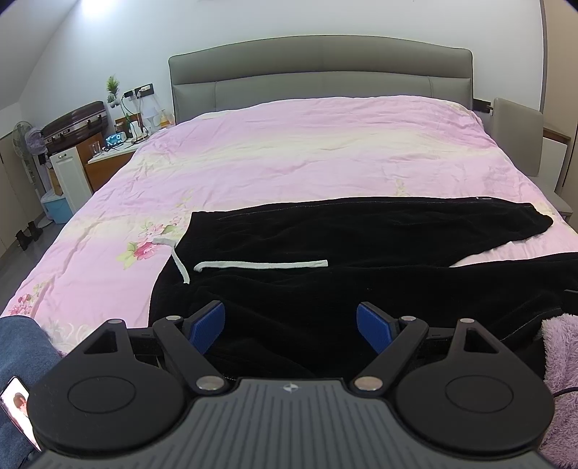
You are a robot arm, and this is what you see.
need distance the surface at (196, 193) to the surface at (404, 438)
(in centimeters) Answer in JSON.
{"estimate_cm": 75}

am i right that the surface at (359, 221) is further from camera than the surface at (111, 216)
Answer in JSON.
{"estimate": false}

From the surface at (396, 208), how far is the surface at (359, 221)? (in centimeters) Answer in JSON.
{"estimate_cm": 11}

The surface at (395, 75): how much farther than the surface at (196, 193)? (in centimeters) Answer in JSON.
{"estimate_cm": 49}

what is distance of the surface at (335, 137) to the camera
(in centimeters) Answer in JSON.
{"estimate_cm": 92}

